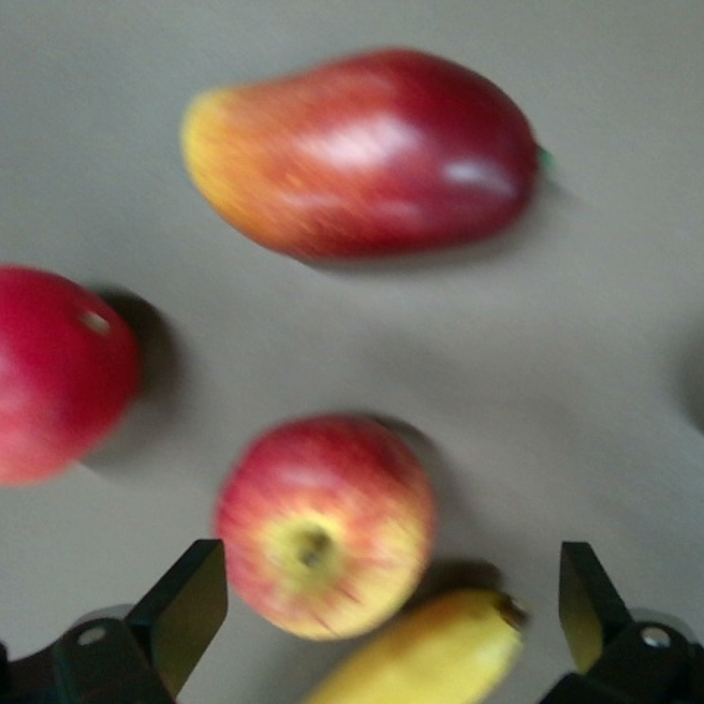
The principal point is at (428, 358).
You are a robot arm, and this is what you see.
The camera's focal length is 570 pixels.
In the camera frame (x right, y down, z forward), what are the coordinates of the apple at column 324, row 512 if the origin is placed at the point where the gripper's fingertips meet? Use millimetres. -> (-21, -15, 8)
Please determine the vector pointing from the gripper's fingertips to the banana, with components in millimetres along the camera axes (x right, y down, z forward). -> (18, 46, 44)
